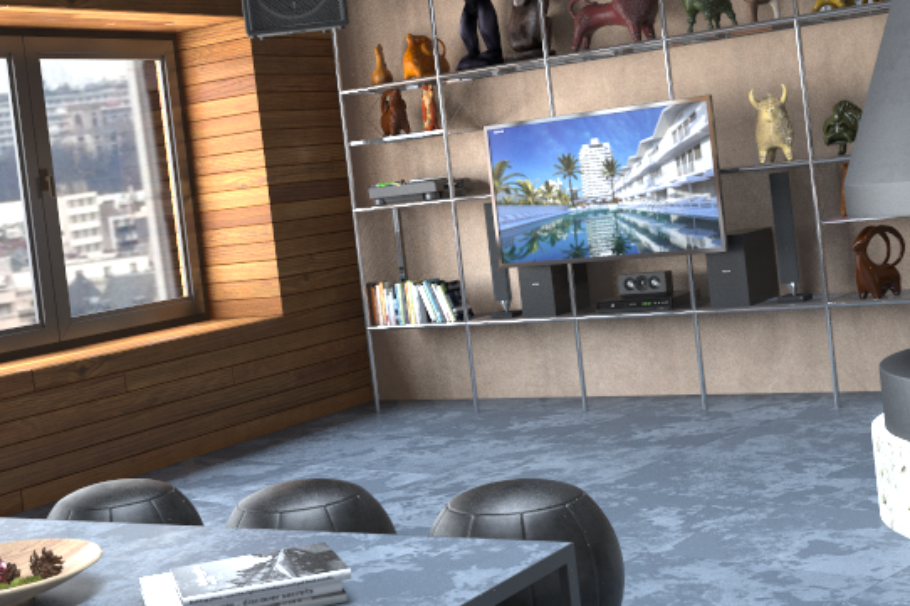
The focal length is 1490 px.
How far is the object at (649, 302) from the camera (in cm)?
653.2
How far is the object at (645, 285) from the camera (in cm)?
652.5
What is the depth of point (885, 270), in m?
5.861
